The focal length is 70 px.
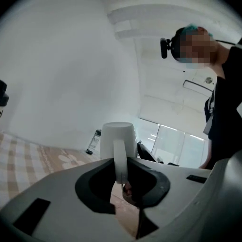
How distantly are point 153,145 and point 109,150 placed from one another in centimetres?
316.0

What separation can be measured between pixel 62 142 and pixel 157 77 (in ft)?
9.127

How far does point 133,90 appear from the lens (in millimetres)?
1489

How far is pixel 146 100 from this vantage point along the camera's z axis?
2.946 meters

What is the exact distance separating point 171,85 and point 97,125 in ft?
8.769

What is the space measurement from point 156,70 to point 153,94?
1141 millimetres

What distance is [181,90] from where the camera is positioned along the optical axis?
191.4cm

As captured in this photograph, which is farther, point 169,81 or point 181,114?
point 181,114

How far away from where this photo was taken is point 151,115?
2818mm

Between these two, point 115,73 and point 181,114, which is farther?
point 181,114

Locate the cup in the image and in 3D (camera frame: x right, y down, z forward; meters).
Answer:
[118, 137], at (-0.004, 0.025, 0.103)

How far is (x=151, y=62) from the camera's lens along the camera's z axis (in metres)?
1.625

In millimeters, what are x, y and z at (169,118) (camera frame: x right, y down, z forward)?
(2030, -107, 2605)

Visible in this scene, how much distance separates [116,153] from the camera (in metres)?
0.094

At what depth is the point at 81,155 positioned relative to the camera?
50.6 centimetres

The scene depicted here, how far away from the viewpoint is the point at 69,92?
378 mm

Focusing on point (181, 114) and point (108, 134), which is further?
point (181, 114)

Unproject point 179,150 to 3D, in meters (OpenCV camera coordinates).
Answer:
(2.455, 1.244, 2.339)
